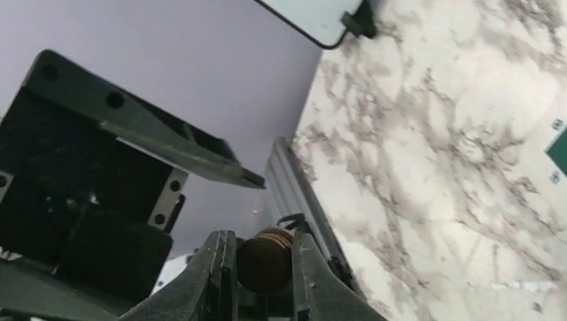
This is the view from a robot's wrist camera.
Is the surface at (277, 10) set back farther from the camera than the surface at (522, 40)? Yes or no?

yes

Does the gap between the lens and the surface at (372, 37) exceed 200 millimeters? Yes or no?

yes

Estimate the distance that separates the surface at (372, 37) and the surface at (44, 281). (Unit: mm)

Taking depth into account, the surface at (372, 37) and the surface at (44, 281) are 431 millimeters apart.

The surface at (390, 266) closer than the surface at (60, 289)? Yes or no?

no

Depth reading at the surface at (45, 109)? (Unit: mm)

The camera depth at the surface at (45, 109) is 241 millimeters.

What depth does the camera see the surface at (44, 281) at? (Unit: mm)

The camera sees the surface at (44, 281) at a depth of 217 millimeters.

